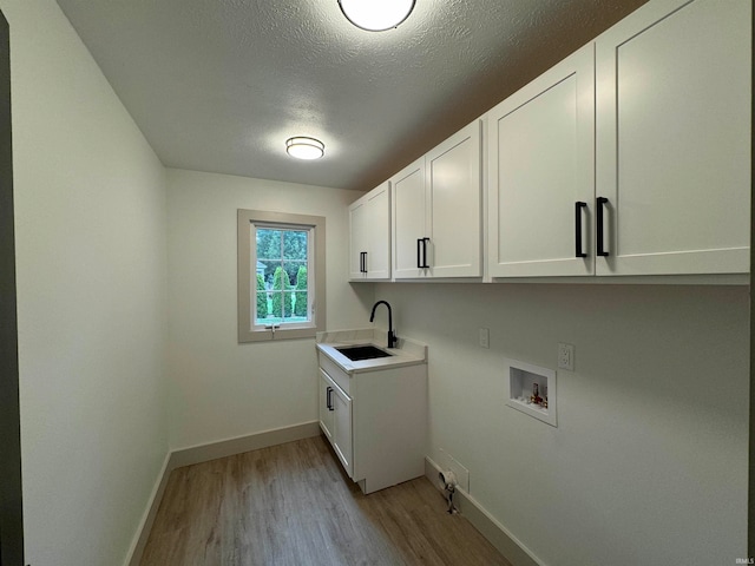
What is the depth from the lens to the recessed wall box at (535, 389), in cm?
147.9
